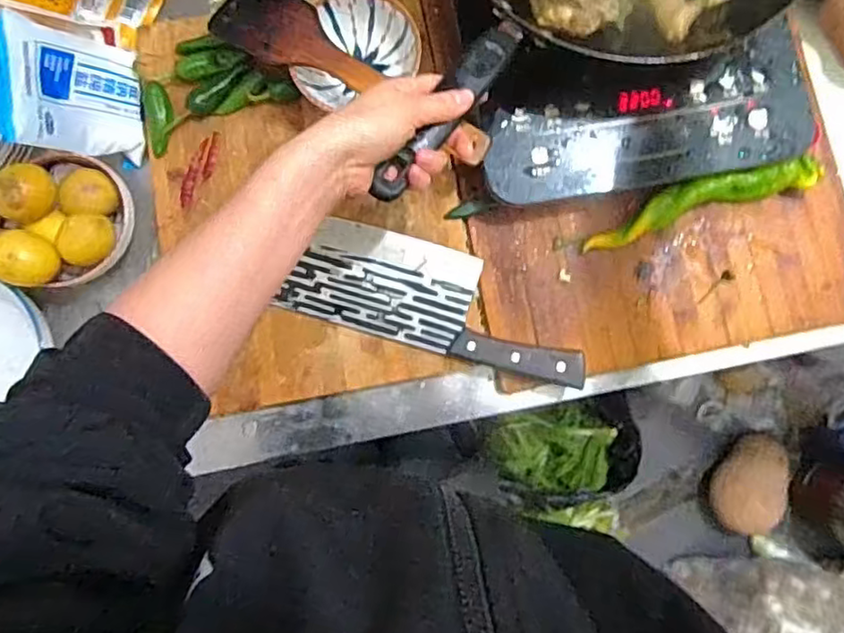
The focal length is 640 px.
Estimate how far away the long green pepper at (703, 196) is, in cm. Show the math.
Edges: (583, 241), (823, 168)
Physical span ≈ 23.1 cm
Span in pixels = sqrt((823 - 583)^2 + (241 - 168)^2) = 251 px
Distance = focal length * physical span / span in pixels = 640 * 23.1 / 251 = 58.9 cm
